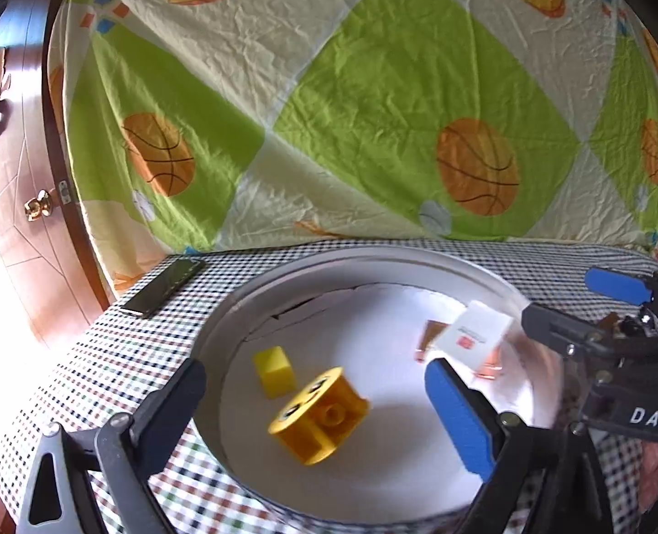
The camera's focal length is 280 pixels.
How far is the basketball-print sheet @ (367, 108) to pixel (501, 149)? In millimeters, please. Approximately 216 millimeters.
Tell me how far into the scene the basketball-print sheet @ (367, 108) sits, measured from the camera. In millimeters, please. 341 millimeters.
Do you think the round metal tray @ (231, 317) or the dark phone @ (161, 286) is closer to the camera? The round metal tray.
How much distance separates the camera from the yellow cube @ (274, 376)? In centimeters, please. Somewhere near 20 centimeters.
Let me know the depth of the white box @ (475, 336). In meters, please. Maybe 0.18 meters.
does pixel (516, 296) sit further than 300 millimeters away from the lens No
